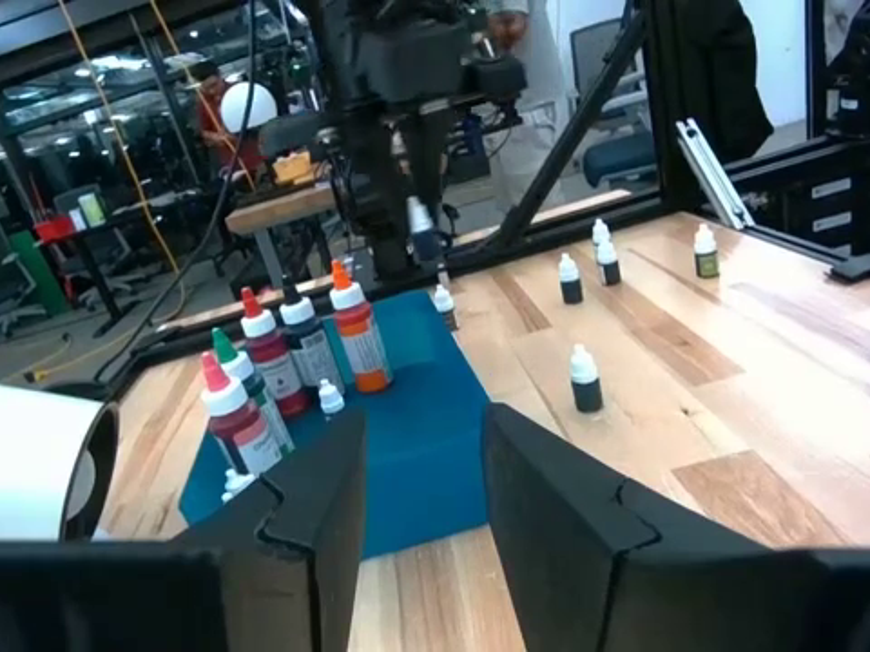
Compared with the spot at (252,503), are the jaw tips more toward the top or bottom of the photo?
The jaw tips are nearer the top of the photo than the spot at (252,503).
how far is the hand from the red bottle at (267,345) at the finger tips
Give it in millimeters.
Something like 386 millimeters.
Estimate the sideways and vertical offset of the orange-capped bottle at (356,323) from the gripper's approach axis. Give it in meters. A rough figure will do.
The gripper should go 0.03 meters to the left and 0.10 meters down.
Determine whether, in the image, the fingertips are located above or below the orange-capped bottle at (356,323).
In the image, the fingertips are below the orange-capped bottle at (356,323).
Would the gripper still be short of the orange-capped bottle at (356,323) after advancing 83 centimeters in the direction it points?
no
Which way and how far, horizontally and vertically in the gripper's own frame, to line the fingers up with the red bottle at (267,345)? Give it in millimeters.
The alignment correction needed for the red bottle at (267,345) in the gripper frame is 100 millimeters to the left and 120 millimeters down.
